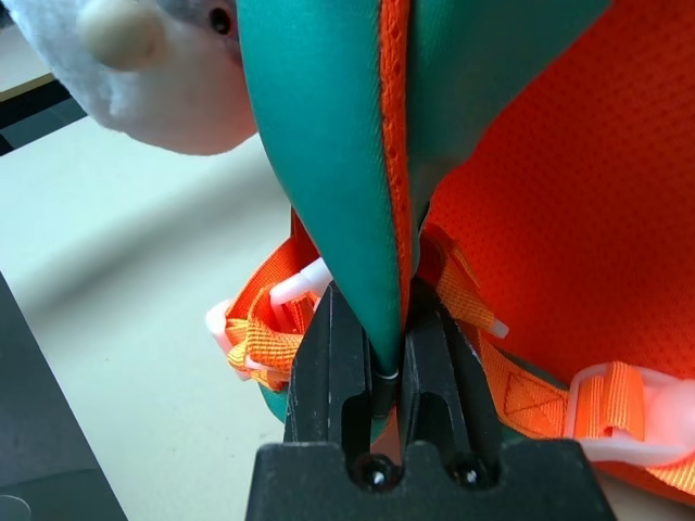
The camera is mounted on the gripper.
<question>Give me the range from the camera to the point at (276, 122). No need to be exact. Don't use digits.</question>
<answer>Eight centimetres</answer>
<question>Say the depth of the point at (337, 462). No need to be exact. Don't use digits.</question>
<answer>Six centimetres</answer>
<question>Find the depth of the point at (305, 401). No need to be exact. Don't use digits.</question>
<answer>Eight centimetres</answer>
<question>The point at (306, 397): less than 10 centimetres from camera?</question>
<answer>Yep</answer>
<question>I'd like to know the distance between the point at (305, 401) and the point at (411, 101). No need to be exact. Don't use digits.</question>
<answer>Six centimetres</answer>
<question>Tell me the distance between the point at (337, 462) and the point at (293, 170). No need to be exact. Don't use digits.</question>
<answer>Five centimetres</answer>
<question>need distance the point at (338, 40) to the point at (276, 122)
No need to be exact. Don't use digits.</question>
<answer>Two centimetres</answer>
